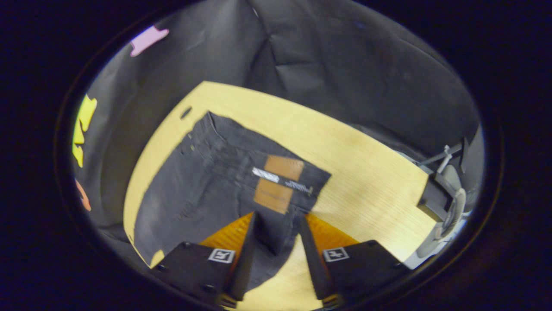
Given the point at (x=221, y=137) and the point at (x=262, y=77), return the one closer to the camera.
The point at (x=221, y=137)
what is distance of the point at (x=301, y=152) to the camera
17 centimeters
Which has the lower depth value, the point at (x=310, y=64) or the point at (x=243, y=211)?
The point at (x=243, y=211)
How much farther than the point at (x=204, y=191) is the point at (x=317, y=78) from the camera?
44 centimeters
